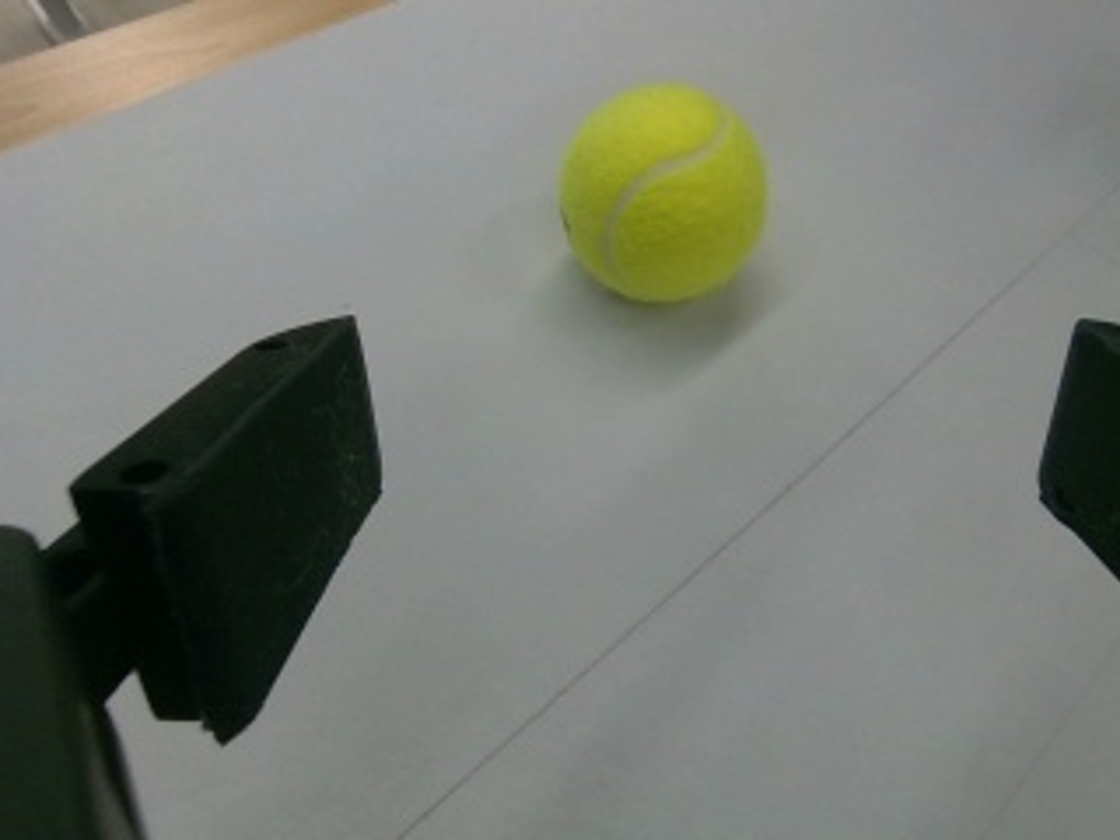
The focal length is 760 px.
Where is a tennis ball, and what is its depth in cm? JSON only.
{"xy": [663, 166], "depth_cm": 21.3}
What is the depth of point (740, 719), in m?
0.188
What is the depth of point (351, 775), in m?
0.175
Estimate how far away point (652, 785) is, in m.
0.178
